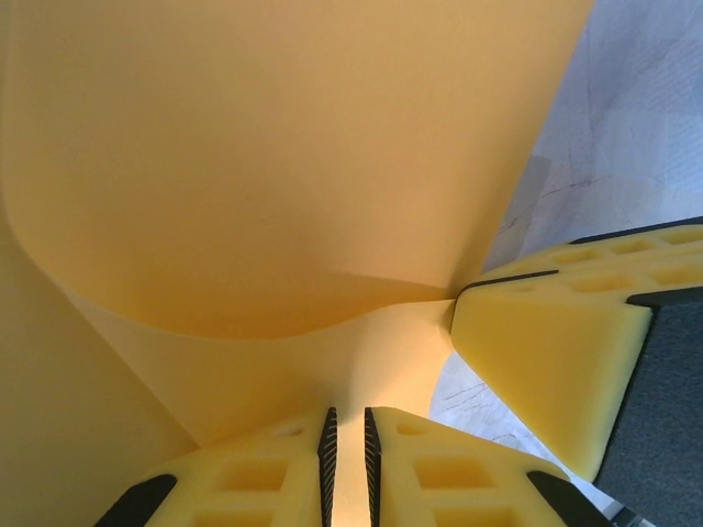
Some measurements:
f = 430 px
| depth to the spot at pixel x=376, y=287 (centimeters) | 8.7 |
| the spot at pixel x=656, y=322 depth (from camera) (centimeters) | 6.8 |
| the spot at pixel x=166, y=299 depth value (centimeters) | 6.2 |
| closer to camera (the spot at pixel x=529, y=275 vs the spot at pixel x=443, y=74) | spot at pixel x=443, y=74 |
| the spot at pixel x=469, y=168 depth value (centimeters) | 9.1 |
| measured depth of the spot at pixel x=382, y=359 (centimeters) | 9.7 |
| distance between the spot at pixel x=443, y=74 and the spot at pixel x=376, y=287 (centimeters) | 4.2 |
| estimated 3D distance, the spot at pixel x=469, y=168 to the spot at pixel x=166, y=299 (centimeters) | 6.5 |
